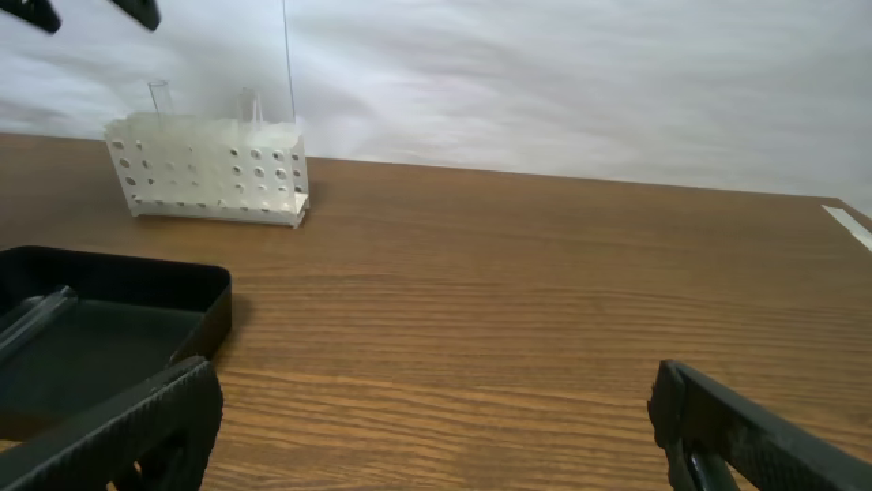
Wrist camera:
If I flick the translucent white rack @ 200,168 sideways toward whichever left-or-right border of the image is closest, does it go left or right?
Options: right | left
left
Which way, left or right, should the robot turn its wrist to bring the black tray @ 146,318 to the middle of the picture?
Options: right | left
left
